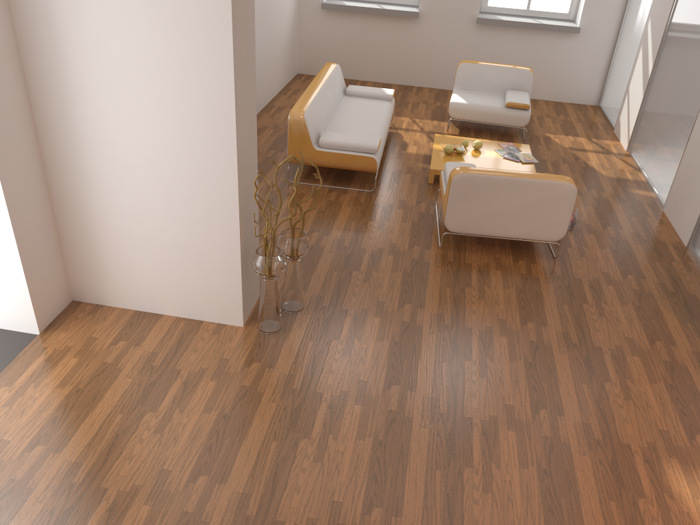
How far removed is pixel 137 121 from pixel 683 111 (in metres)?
4.77

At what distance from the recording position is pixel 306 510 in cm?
265

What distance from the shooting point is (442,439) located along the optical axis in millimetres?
3043

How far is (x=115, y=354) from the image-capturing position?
343 centimetres

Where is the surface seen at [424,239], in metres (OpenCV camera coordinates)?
(0.59, -0.18, 4.81)

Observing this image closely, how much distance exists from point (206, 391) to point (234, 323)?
0.58 meters

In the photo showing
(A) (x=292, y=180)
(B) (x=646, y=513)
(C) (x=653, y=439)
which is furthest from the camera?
(A) (x=292, y=180)

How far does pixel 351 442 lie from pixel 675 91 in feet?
15.8

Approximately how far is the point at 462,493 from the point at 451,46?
6.92 metres

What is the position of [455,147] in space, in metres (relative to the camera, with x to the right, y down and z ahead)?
(1.06, -1.15, 6.09)

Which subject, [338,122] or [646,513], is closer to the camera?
[646,513]

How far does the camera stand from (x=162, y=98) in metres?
3.05

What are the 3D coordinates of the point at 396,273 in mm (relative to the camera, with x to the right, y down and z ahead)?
(332, 76, 4358)

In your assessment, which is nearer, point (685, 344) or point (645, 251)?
point (685, 344)

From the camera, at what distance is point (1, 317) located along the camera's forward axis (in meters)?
3.53

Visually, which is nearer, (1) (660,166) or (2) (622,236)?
(2) (622,236)

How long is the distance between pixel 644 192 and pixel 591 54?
10.0ft

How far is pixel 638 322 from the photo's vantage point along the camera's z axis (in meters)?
4.02

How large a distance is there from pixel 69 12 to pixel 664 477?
3.63m

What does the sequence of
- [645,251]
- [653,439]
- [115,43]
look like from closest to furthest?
[115,43] < [653,439] < [645,251]

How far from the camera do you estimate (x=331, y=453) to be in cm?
292

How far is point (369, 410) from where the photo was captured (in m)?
3.18

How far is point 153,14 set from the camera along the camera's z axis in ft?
9.32
